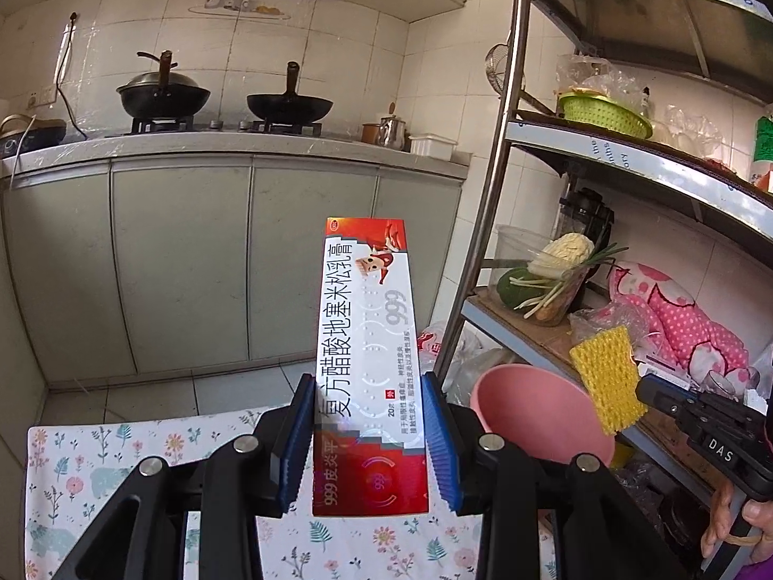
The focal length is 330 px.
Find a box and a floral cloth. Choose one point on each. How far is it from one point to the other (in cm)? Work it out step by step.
Box: pixel (367, 435), depth ≈ 10.9 cm
Floral cloth: pixel (332, 573), depth ≈ 20.2 cm
Gap across the image ≈ 18.3 cm
Depth gap = 20.2 - 10.9 = 9.3 cm
Distance = √(gap across the image² + depth gap²) = √(18.3² + 9.3²) = 20.5 cm
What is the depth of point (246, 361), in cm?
105.2
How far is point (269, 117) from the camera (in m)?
0.94
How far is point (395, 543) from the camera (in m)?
0.24
